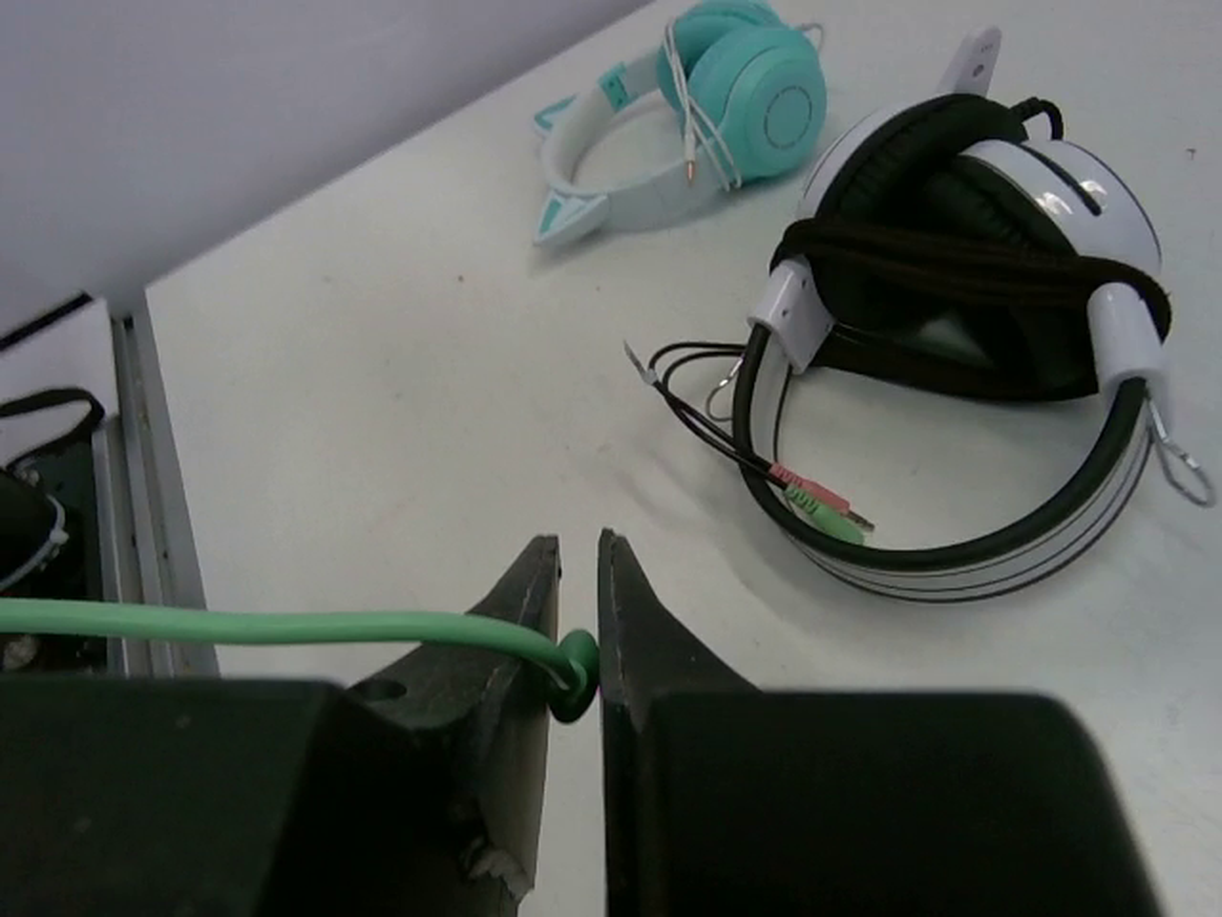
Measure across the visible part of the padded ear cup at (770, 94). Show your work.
Physical size ≈ 6.6 cm
Opposite edges: (720, 127), (818, 64)
Apparent size = √((818 - 720)² + (127 - 64)²) = 117 px
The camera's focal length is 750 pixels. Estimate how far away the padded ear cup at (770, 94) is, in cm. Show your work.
Depth = focal length × physical size / apparent size = 750 × 6.6 / 117 = 42.3 cm
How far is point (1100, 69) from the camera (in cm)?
43.4
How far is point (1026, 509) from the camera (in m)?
0.278
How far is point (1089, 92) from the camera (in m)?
0.423
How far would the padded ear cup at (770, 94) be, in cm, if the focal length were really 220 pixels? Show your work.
Depth = focal length × physical size / apparent size = 220 × 6.6 / 117 = 12.4 cm
